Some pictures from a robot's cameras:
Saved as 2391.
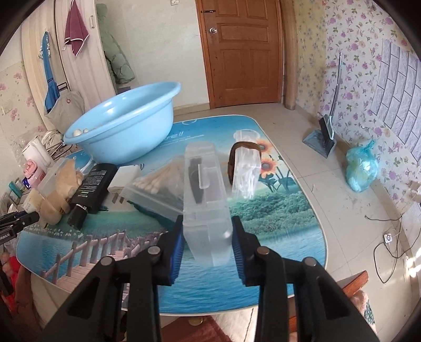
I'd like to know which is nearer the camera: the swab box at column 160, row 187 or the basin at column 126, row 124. the swab box
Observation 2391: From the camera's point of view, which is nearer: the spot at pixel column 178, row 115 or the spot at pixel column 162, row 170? the spot at pixel column 162, row 170
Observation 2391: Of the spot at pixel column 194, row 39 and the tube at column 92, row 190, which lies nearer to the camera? the tube at column 92, row 190
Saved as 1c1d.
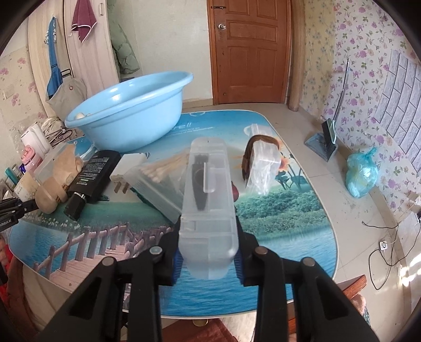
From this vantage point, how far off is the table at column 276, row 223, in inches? around 5.7 in
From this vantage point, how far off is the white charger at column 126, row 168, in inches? around 7.0 in
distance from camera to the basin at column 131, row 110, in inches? around 6.9 in
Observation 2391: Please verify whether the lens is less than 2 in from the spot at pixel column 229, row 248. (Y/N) N
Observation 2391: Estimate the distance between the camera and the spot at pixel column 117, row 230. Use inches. around 6.5 in
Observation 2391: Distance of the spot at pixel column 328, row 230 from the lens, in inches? around 25.0 in
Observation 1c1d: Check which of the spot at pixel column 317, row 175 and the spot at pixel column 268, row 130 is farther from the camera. the spot at pixel column 317, row 175
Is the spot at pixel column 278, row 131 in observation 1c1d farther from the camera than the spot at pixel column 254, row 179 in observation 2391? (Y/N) Y
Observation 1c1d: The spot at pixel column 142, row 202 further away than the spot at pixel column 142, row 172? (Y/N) Y
